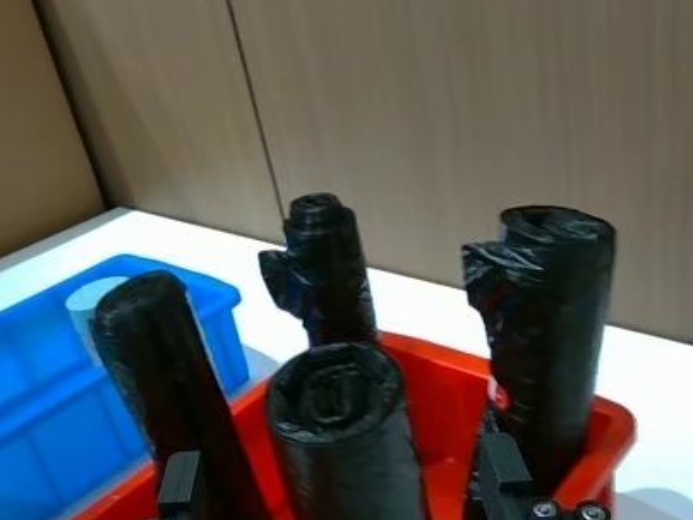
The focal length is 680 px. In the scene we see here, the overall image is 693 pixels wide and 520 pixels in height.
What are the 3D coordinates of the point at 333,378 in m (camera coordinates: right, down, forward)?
(-0.004, 0.035, 0.198)

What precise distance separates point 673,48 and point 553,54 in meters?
0.07

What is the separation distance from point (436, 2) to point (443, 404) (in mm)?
274

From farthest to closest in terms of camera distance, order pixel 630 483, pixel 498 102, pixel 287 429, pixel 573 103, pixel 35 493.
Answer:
pixel 498 102 > pixel 573 103 > pixel 35 493 > pixel 630 483 > pixel 287 429

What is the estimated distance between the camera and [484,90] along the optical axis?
1.536 ft

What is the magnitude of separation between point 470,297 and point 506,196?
0.777 feet

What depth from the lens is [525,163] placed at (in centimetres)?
47.1

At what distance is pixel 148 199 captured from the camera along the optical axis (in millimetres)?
908

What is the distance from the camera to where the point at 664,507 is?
33.5 centimetres

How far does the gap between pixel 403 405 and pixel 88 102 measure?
85.1 cm

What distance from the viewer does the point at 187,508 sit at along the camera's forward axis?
14.6 centimetres

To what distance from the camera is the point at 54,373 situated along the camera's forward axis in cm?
55.3

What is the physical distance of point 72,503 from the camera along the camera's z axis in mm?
414

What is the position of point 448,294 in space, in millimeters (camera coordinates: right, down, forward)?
(84, 28, 564)

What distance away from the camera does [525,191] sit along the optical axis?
480 millimetres

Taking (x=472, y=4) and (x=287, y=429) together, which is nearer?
(x=287, y=429)

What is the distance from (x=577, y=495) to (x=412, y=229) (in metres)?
0.34

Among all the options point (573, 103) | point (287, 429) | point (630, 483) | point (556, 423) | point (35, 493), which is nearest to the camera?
point (287, 429)

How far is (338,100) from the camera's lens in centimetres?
57.2

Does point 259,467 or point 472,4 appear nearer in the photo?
point 259,467

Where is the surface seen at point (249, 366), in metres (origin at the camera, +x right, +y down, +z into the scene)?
(-0.075, 0.082, 0.521)

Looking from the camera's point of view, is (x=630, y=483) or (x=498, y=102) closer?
(x=630, y=483)

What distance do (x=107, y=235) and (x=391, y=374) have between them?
76.2 cm
